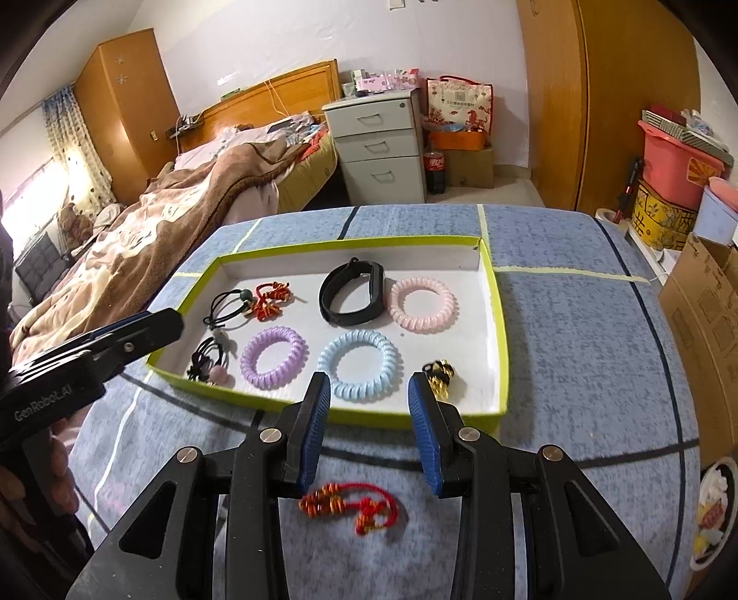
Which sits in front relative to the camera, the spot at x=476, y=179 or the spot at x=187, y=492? the spot at x=187, y=492
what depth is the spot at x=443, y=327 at around 201 millimeters
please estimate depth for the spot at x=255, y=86 around 1283 millimeters
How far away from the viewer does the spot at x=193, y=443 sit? around 170 millimeters
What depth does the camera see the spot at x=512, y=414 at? around 147 millimeters
